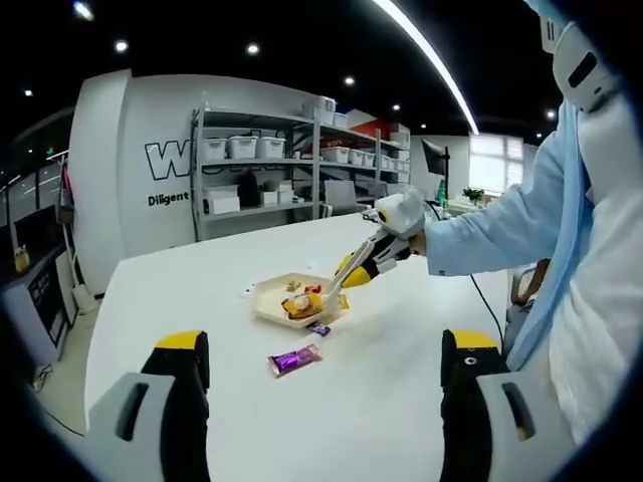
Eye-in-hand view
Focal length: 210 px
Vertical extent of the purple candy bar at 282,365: 1.7 cm
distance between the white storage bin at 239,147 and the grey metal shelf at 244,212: 70.7 cm
